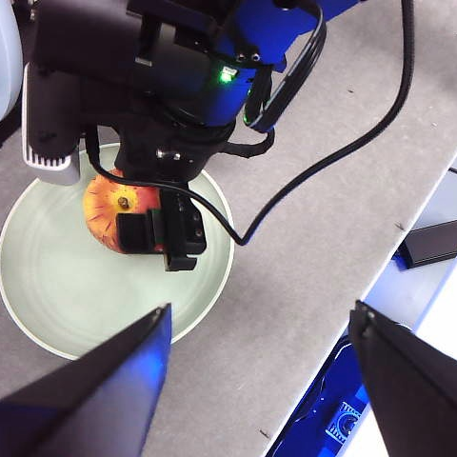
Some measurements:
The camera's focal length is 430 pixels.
(1) What's the forward offset of the plate near x=55, y=304 from the fingertips along the tool axis?
1: 43.1 centimeters
2: 11.4 centimeters
3: 22.2 centimeters
Solution: 3: 22.2 centimeters
(2) Where does the plate near x=55, y=304 sit, left or right, with respect to the gripper?
1: right
2: left
Solution: 2: left
(3) Does the apple near x=113, y=202 appear on the left or right relative to the tool tip?
1: right
2: left
Solution: 2: left
(4) Determine the axial distance between the fingertips and the apple near x=113, y=202.
1: 85.2 centimeters
2: 21.2 centimeters
3: 170.8 centimeters
4: 42.5 centimeters
Solution: 2: 21.2 centimeters
